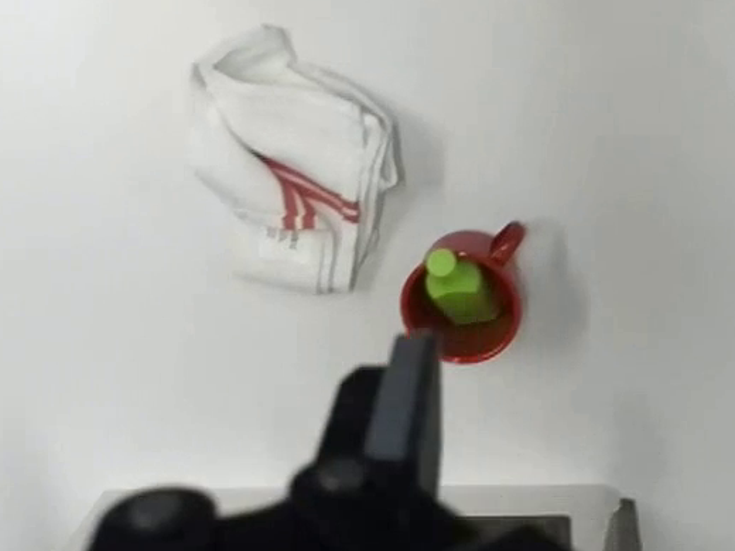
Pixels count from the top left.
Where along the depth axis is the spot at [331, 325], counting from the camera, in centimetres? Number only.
65.2
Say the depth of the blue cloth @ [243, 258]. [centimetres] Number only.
Not in view
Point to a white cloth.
[298, 140]
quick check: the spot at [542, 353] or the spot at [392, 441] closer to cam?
spot at [392, 441]
